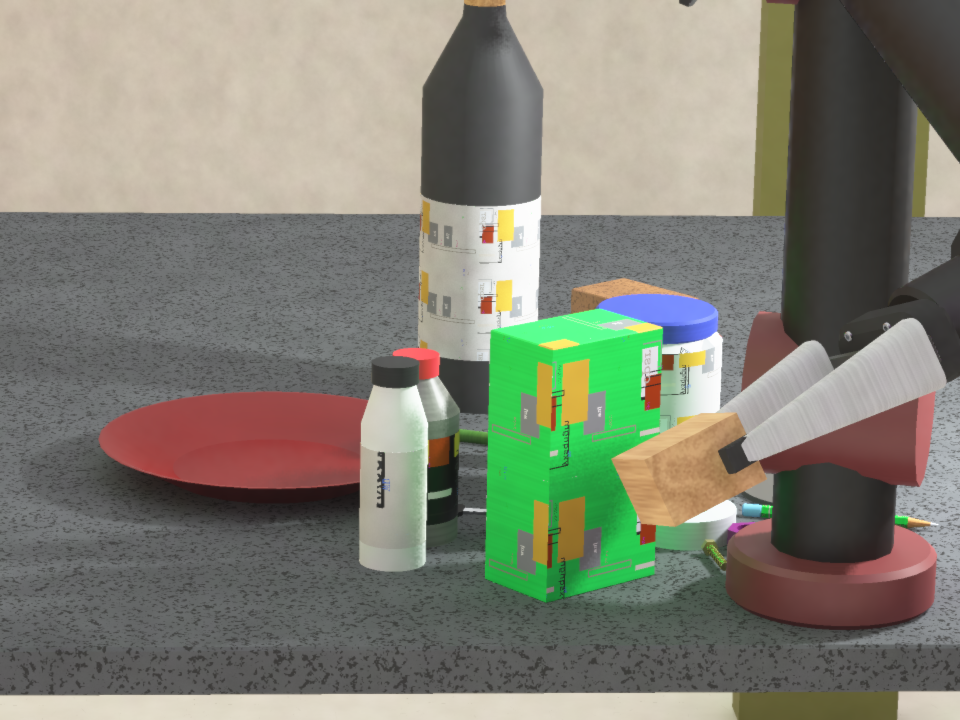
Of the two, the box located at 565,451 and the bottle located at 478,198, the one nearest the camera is the box.
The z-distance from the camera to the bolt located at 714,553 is 2.3 m.
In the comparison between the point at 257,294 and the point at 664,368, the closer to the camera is the point at 664,368.
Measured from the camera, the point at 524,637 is 2.1 m away.
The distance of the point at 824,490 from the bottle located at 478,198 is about 0.5 m.
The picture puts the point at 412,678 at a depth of 2.1 m.
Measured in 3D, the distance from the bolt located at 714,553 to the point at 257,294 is 0.8 m.
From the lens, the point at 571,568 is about 2.2 m away.
